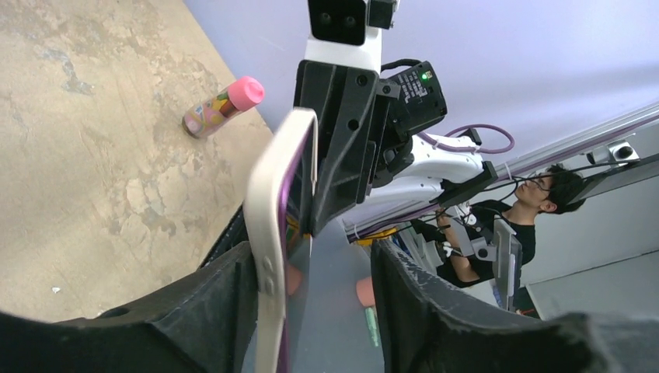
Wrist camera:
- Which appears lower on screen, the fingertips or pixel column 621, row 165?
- The fingertips are lower in the image.
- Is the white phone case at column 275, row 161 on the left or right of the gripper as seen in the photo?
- Should be left.
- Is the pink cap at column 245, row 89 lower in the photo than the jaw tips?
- No.
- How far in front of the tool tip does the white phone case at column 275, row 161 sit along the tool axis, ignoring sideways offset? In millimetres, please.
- Still 5 millimetres.
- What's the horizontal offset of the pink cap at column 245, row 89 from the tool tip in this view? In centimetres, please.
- Roughly 11.5 centimetres left.
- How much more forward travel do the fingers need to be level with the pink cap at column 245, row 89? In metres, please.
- It's 0.333 metres.
